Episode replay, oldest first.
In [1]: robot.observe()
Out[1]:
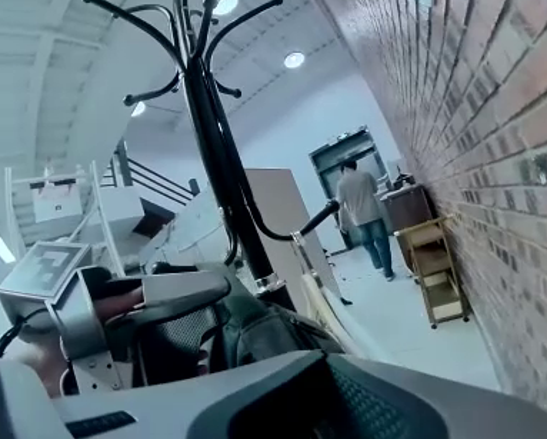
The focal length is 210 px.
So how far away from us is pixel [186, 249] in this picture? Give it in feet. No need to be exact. Roughly 9 feet.
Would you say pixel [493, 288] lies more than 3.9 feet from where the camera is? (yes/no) No.
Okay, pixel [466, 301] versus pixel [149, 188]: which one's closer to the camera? Pixel [466, 301].
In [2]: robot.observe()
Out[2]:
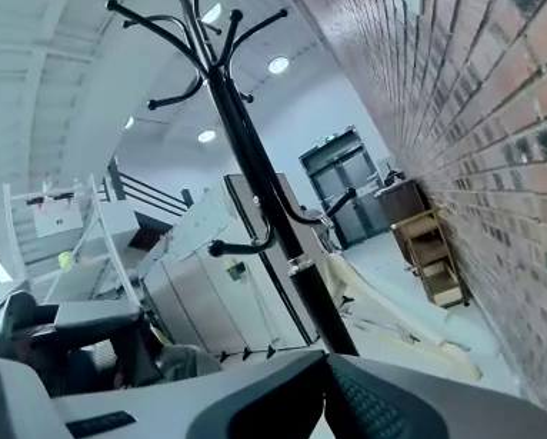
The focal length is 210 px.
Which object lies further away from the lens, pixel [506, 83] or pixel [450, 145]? Pixel [450, 145].
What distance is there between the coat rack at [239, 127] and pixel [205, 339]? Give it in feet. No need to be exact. Roughly 10 feet.
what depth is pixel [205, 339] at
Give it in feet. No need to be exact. Roughly 9 feet.
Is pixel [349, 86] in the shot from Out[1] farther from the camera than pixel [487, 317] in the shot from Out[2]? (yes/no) Yes.
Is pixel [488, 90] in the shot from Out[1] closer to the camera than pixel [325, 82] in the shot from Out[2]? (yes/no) Yes.
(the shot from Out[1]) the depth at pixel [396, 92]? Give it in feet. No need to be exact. Roughly 4 feet.
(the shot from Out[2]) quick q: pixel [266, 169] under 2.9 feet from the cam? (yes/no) Yes.
